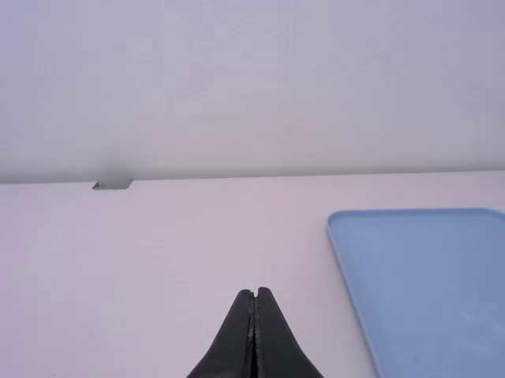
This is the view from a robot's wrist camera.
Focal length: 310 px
What is the projected distance from the fingertips to the blue tray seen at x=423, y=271 along the approach direction, in centimeters?
Approx. 21.2 centimetres.
to reach the blue tray do the jaws go right?
Yes.
